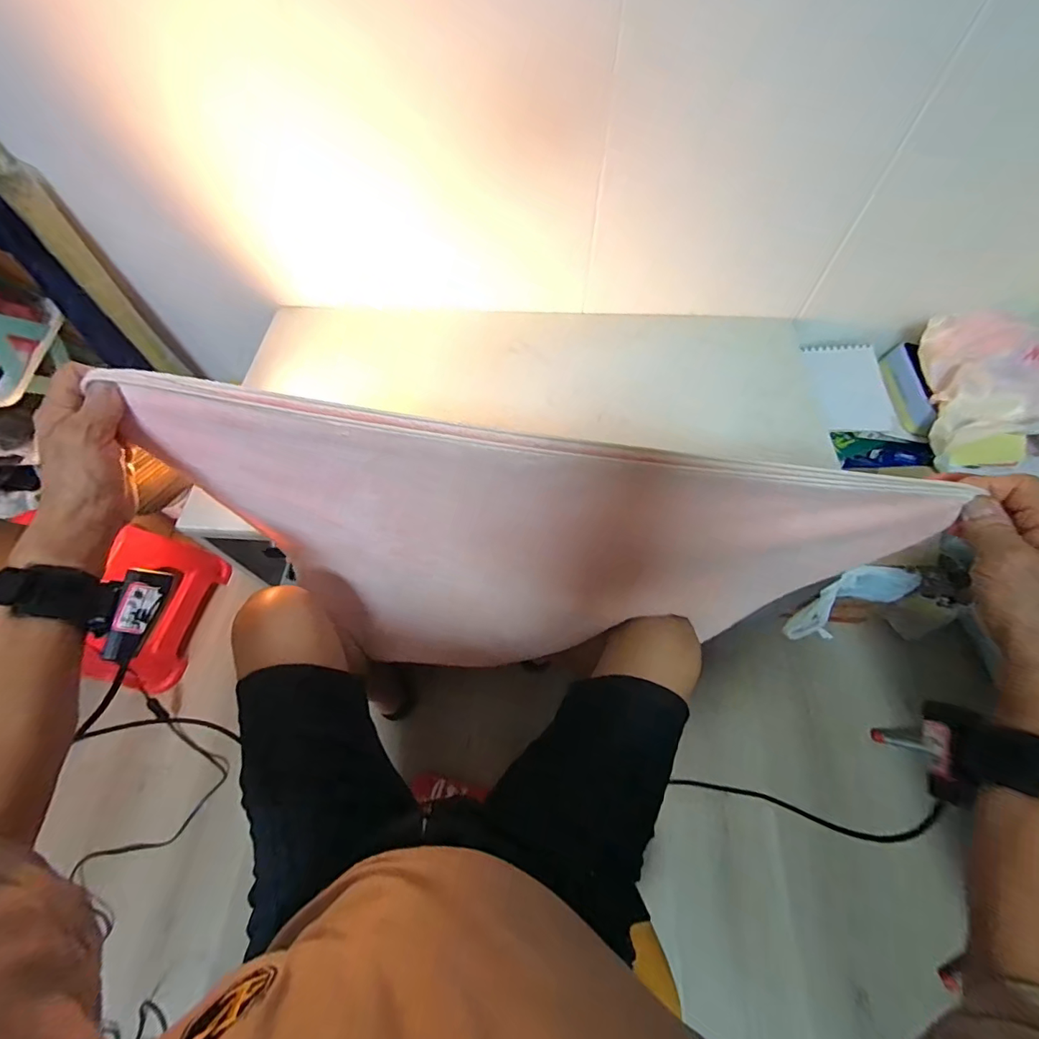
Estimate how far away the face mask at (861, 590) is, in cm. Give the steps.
Opposite edges: (788, 639), (915, 570)
Physical span ≈ 26.7 cm
Span in pixels = √((915 − 788)² + (639 − 570)²) = 145 px
Focal length ≈ 460 px
Depth = focal length × physical span / span in pixels = 460 × 26.7 / 145 = 84.7 cm
